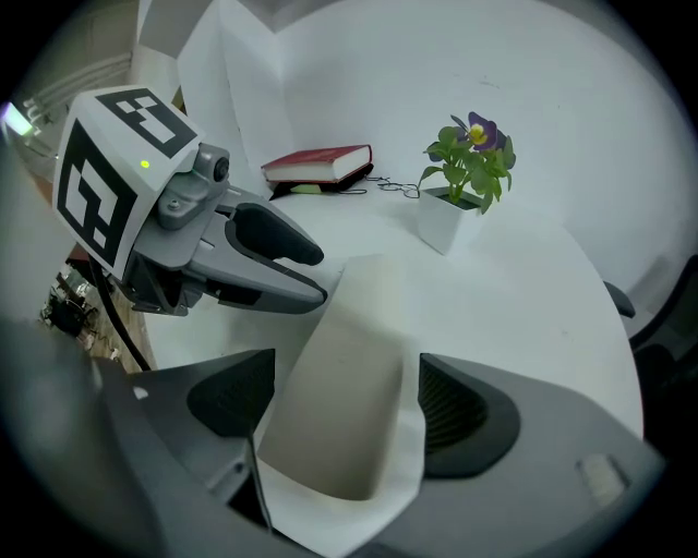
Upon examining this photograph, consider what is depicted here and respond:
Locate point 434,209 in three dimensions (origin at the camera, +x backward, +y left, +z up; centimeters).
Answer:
(-16.7, -9.9, 7.3)

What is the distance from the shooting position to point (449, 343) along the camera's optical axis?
0.116 m

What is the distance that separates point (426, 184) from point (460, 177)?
0.334 metres

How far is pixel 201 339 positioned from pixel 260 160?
503 mm

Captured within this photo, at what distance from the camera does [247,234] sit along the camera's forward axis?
5.34 inches

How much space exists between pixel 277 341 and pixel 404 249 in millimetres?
181

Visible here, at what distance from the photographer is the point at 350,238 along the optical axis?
0.239 meters

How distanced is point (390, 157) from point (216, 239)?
0.472m

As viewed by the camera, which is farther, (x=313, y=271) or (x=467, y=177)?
(x=313, y=271)

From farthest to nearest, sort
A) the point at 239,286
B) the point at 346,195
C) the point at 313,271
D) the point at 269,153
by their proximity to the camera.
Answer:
the point at 269,153
the point at 346,195
the point at 313,271
the point at 239,286

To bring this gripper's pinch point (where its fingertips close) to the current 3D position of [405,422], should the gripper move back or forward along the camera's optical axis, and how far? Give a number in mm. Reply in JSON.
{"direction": "back", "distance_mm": 21}

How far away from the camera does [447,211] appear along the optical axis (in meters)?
0.150

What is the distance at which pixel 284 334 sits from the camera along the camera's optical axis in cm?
14.0

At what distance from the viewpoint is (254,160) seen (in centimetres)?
38.9

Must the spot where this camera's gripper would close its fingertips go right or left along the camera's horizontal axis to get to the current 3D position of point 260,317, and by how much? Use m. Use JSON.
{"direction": "left", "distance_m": 0.083}

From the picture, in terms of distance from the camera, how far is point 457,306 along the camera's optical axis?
13.8 centimetres

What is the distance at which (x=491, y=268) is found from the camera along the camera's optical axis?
16.5 centimetres

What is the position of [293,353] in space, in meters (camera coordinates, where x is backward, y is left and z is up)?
(-0.126, 0.045, -0.067)

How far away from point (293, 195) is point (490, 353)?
0.509 m

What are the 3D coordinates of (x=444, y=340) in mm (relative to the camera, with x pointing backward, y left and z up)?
(-119, -80, -55)

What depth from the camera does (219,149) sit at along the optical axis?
78 mm

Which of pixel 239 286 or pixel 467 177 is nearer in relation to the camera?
pixel 239 286

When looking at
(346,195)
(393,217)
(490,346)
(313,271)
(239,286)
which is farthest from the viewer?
(346,195)

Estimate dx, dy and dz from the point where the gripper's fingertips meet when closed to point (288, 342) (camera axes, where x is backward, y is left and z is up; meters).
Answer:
(-0.027, 0.045, -0.008)

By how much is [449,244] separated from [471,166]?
86mm

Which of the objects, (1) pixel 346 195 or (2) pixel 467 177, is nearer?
(2) pixel 467 177

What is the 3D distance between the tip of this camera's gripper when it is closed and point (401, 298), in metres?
0.082
